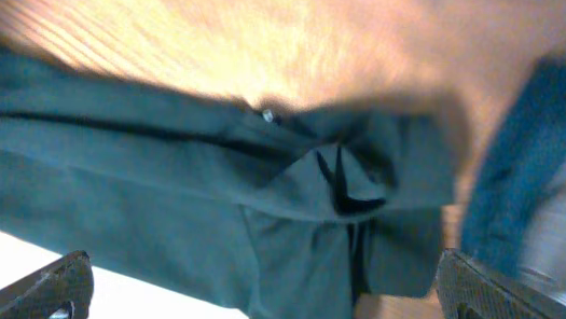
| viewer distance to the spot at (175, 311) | 359 millimeters |
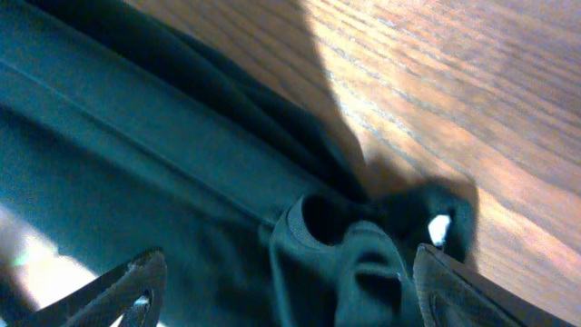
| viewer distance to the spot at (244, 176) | 217 millimeters |
